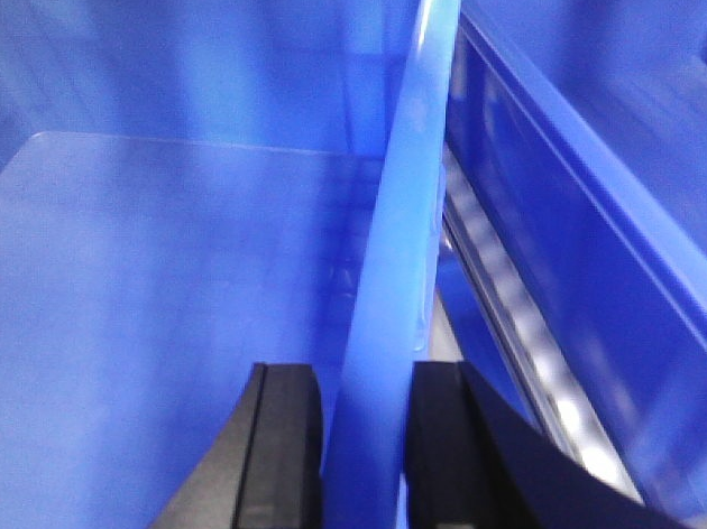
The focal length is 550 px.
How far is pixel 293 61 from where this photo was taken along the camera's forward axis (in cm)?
34.0

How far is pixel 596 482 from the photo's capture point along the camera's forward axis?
0.072 meters

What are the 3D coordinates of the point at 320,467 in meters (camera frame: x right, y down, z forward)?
(-0.006, 0.035, 0.097)

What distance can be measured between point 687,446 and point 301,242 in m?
0.238

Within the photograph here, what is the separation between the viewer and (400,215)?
0.154 m

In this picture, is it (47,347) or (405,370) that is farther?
(47,347)

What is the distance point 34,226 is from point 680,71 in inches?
25.38

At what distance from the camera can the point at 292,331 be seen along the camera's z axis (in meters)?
0.309

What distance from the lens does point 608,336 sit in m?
0.326

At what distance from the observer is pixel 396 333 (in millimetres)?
124

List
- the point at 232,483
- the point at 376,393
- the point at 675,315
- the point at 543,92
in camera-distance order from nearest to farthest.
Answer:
the point at 232,483 < the point at 376,393 < the point at 675,315 < the point at 543,92

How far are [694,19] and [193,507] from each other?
696 mm

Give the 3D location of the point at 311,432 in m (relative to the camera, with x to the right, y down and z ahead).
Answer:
(-0.007, 0.027, 0.090)

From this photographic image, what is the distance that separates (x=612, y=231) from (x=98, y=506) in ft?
0.893

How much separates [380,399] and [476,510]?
0.123 ft

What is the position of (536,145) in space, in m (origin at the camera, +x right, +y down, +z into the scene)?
(0.113, -0.074, 0.343)

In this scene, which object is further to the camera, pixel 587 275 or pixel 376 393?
pixel 587 275

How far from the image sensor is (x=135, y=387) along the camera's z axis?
0.968 feet

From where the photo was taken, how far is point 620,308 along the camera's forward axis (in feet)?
0.967

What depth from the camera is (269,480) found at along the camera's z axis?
0.261 feet

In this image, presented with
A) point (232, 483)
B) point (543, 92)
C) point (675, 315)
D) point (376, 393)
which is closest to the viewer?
point (232, 483)

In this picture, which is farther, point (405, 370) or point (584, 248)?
point (584, 248)

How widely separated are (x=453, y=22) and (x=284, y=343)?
0.582 ft
